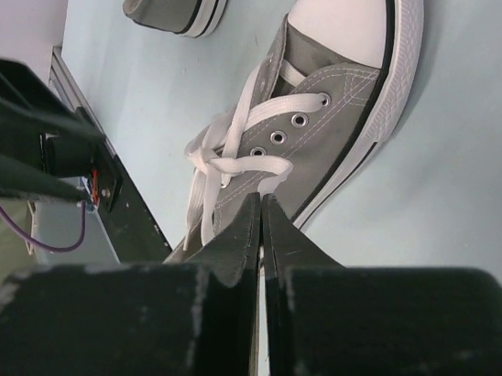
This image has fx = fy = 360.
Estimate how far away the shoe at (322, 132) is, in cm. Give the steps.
Real span ~ 8.5 cm
Endpoints: (248, 78), (364, 162)
Span in pixels = sqrt((364 - 248)**2 + (162 - 78)**2) = 143 px
Distance from the camera = focal length * real span / span in pixels = 360 * 8.5 / 143 = 21.4 cm
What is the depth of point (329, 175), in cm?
21.8
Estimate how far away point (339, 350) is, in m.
0.030
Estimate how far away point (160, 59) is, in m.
0.412
